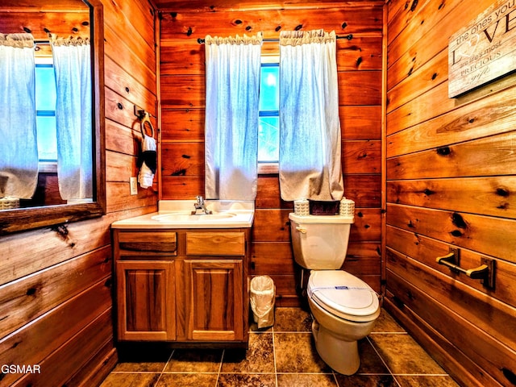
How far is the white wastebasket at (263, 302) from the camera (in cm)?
152.0
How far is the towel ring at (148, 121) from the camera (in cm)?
147.3
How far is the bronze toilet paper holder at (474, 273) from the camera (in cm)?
94.9
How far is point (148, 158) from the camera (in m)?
1.46
